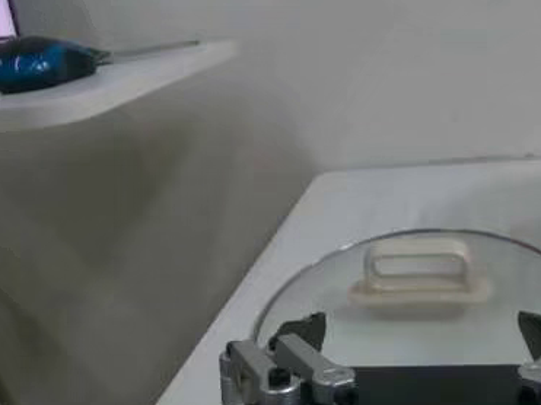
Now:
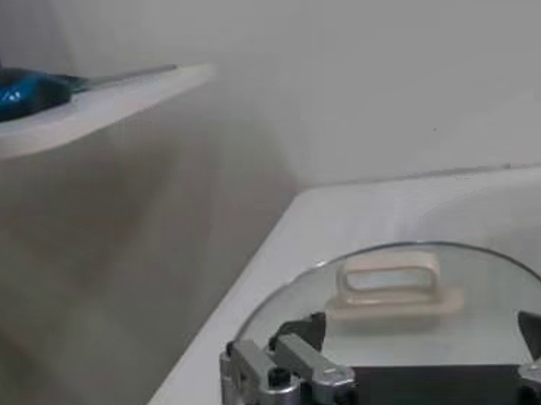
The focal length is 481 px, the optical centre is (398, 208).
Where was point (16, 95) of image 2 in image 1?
[43, 64]
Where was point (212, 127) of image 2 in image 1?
[231, 105]
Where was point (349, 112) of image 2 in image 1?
[371, 95]
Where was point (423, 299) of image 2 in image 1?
[453, 287]
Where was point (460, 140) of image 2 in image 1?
[482, 127]
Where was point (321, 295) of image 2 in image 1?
[347, 278]
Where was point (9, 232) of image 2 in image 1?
[26, 205]
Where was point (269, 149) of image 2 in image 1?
[288, 130]
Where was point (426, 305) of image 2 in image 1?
[456, 293]
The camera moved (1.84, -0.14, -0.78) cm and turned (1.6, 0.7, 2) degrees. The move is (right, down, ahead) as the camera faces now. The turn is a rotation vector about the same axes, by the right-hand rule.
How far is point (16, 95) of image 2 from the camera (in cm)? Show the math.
Same point in image 1: (43, 64)
Lens distortion: small
Without the rotation = (43, 64) rotated by (-1.6, -0.7, -2) degrees = (32, 90)
Shift in x = 32 − 16 = 16 px
Pixels from centre = 32 − 398 = -366 px
Depth = (focal length × move right − pixels from centre × move ahead) / shift = (481 × 1.84 − (-366) × (-0.78)) / 16 = (885.04 − 285.48) / 16 = 599.56 / 16 = 37.5 cm
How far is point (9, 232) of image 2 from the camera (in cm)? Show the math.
Same point in image 1: (26, 205)
Lens distortion: too large to triangulate
Estimated depth ≈ 82.4 cm
